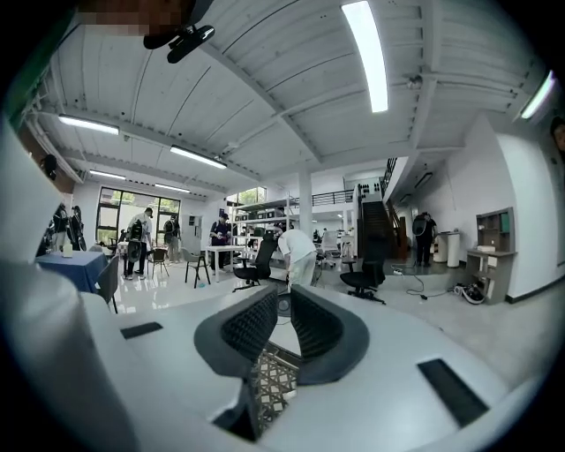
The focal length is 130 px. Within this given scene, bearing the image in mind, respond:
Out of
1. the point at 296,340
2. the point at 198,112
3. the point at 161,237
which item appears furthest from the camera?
the point at 161,237

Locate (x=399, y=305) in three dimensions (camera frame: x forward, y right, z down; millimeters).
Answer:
(1424, 1688, 1245)

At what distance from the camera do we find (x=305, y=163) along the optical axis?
311.7 centimetres

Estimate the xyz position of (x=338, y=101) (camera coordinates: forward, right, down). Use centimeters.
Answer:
(142.8, 74.2, -167.0)

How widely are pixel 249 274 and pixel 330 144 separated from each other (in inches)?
113.82

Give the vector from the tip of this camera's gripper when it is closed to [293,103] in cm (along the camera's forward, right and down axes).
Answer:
(143.3, 12.1, -172.4)

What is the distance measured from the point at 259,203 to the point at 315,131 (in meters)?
2.061

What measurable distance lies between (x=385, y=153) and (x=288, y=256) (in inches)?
106.90

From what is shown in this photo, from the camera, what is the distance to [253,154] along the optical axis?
2860 mm

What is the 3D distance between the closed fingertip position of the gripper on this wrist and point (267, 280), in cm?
309.2

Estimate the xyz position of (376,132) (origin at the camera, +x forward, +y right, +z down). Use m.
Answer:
(1.897, 1.660, -1.612)

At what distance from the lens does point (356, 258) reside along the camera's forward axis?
3.935 metres

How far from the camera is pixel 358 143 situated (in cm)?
229.2

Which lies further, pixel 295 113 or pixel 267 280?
pixel 267 280

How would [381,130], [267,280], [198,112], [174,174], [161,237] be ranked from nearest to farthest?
[198,112], [381,130], [267,280], [174,174], [161,237]

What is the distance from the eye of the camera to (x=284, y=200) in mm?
2915

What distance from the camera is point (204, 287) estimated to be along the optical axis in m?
2.308

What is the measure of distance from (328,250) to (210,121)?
3561 millimetres

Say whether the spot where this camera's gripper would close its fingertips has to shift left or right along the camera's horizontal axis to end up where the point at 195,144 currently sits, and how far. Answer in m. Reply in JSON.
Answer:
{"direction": "left", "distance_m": 1.887}

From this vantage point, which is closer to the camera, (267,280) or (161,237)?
(267,280)

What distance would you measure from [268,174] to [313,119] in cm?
219.1

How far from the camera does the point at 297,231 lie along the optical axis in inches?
74.41

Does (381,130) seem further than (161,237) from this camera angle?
No

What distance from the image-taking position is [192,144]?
2.266 metres

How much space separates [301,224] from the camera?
3.004 meters

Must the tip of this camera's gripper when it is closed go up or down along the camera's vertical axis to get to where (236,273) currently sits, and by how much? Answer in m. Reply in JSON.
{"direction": "down", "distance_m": 0.812}

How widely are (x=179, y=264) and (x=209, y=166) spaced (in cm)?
339.1
